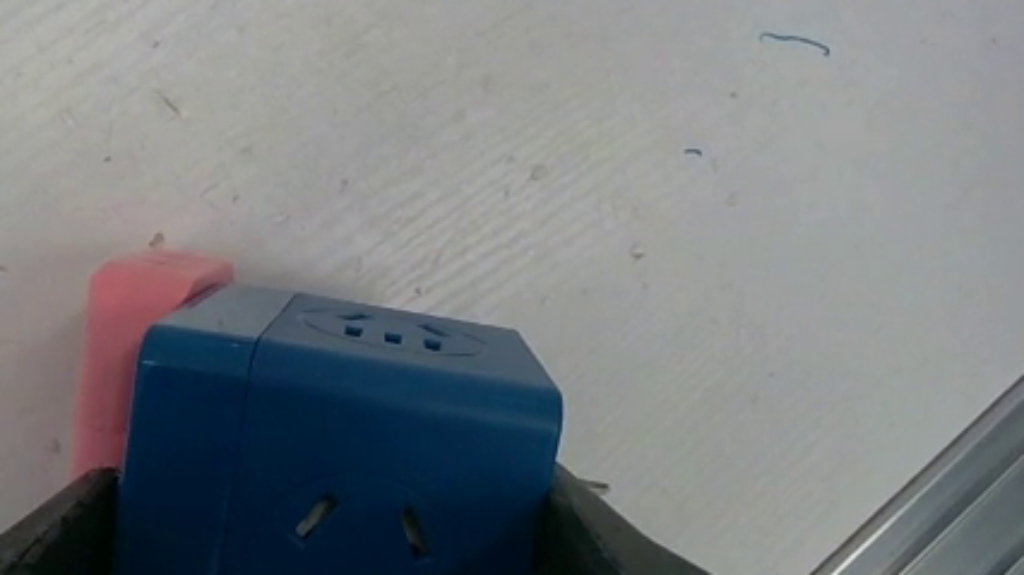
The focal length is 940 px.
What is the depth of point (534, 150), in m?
0.233
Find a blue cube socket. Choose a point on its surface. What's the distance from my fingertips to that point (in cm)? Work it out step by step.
Where the fingertips would meet: pixel (329, 475), depth: about 14.8 cm
Blue cube socket: pixel (342, 463), depth: about 12.6 cm
Forward = object depth - fingertip depth = 12.6 - 14.8 = -2.2 cm
Right of the fingertips: about 0.3 cm
Down from the fingertips: about -0.5 cm
Total distance = sqrt(forward^2 + right^2 + down^2) = sqrt((-2.2)^2 + 0.3^2 + (-0.5)^2) = 2.3 cm
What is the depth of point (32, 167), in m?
0.197
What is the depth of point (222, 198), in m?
0.210
